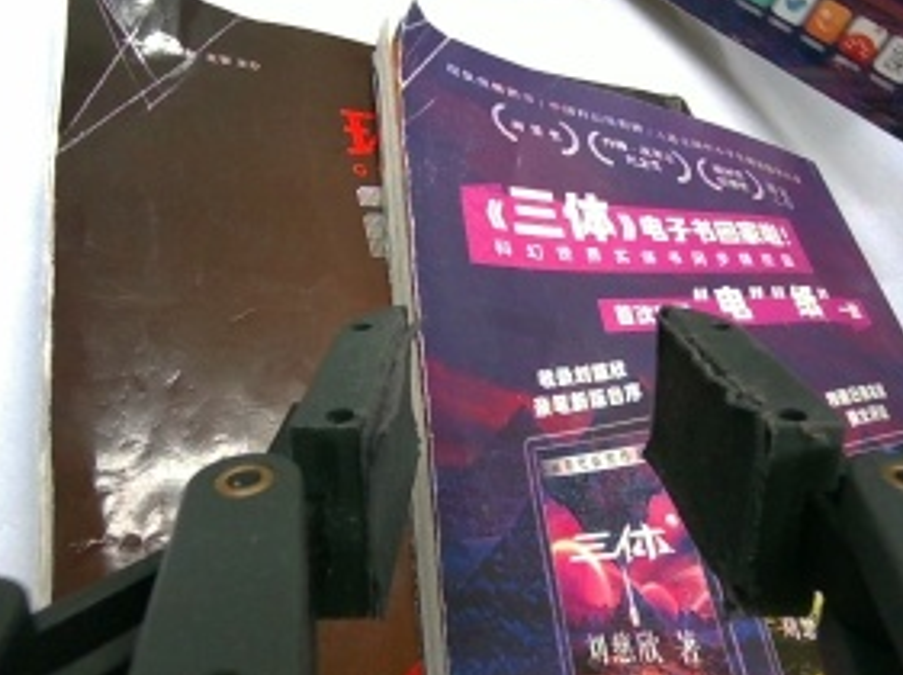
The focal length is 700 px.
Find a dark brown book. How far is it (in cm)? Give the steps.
Location: (197, 249)
Edges: (56, 278), (387, 278)
Size in the image = 387 - 56 = 331 px
Real size ≈ 6.8 cm
Distance = focal length * real size / size in the image = 700 * 6.8 / 331 = 14.4 cm
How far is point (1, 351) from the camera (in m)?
0.124
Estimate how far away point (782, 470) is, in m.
0.070
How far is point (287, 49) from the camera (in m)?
0.193
